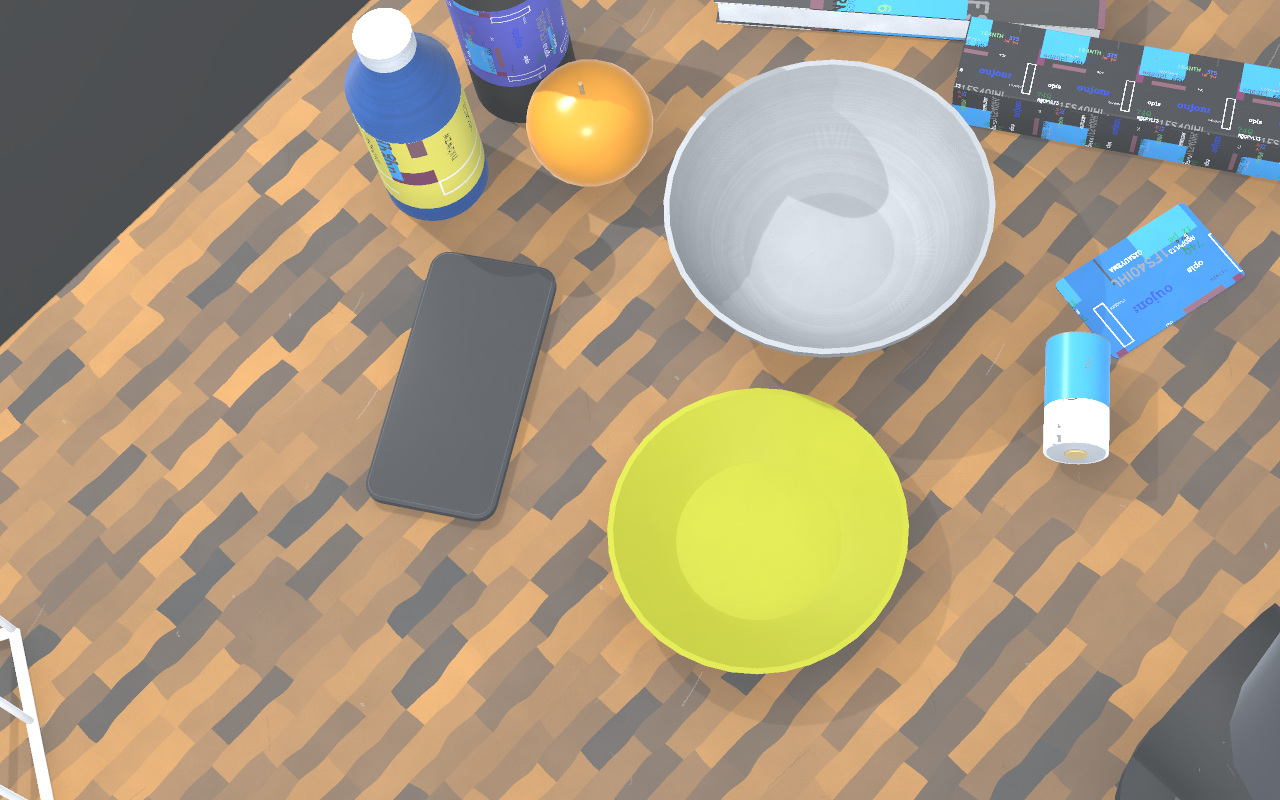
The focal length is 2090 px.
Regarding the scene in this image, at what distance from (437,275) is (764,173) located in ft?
0.62

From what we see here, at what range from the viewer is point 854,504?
107.2cm

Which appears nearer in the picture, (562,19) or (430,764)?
(430,764)

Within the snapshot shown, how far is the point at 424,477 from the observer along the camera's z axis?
1102mm

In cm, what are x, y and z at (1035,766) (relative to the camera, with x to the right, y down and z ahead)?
(19.3, 17.9, 102.2)

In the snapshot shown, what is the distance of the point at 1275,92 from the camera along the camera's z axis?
1.10 meters

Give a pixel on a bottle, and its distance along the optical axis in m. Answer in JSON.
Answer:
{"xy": [414, 118], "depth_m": 1.072}

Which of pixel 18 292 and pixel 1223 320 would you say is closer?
pixel 1223 320

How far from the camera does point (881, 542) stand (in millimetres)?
1055

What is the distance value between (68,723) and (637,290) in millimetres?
376

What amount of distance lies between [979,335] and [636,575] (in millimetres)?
226

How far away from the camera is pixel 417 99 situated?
1.07m

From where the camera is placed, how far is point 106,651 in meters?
1.09

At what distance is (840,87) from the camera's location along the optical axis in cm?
112.5

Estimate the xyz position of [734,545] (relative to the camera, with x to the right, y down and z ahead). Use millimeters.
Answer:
(49, 75, 1075)

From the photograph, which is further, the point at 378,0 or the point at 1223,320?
the point at 378,0

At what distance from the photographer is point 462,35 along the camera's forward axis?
1.12 m

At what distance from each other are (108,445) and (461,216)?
23.1 cm

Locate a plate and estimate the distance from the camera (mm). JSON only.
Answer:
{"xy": [758, 531], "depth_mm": 1077}
